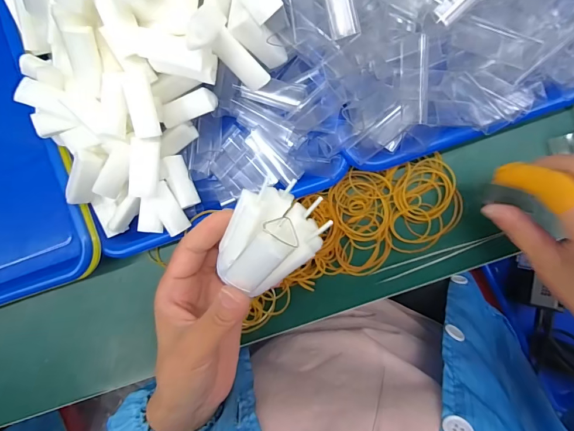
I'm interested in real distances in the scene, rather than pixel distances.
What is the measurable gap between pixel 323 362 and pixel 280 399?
0.071 metres

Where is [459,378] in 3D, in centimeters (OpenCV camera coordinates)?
(14.3, 13.4, 29.6)

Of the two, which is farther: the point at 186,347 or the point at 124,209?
the point at 124,209

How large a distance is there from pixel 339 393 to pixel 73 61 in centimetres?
31.8

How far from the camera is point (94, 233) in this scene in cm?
31.9

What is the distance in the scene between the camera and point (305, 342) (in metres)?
0.378

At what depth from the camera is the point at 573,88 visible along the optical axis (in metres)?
0.268

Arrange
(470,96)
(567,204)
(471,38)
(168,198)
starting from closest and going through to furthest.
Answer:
(567,204) → (471,38) → (470,96) → (168,198)

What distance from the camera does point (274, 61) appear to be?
26.4 centimetres

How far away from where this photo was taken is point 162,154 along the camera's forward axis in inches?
11.83

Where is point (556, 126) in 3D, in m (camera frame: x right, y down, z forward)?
(0.227, -0.075, 0.301)

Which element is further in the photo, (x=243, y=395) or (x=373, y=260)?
(x=373, y=260)

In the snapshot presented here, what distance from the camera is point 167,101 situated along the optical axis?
27.8 cm

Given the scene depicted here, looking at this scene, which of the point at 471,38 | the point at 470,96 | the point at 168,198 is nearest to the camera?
the point at 471,38

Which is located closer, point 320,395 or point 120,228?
point 320,395

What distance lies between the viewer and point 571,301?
0.236 m

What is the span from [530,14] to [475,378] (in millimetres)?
279

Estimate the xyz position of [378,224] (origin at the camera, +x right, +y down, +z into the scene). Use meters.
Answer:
(0.082, 0.008, 0.319)

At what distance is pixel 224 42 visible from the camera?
0.794ft

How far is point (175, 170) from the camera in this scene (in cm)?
30.4

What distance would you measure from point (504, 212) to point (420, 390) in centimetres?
15.2

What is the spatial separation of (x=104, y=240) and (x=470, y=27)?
337mm
